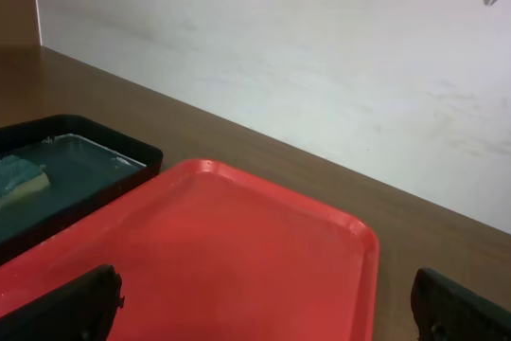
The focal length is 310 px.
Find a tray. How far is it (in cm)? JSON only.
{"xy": [244, 263], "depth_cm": 33.5}
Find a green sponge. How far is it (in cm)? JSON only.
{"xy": [11, 179], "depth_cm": 33.7}
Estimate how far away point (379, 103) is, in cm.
56.2
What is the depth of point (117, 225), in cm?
34.0
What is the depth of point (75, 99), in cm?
61.8
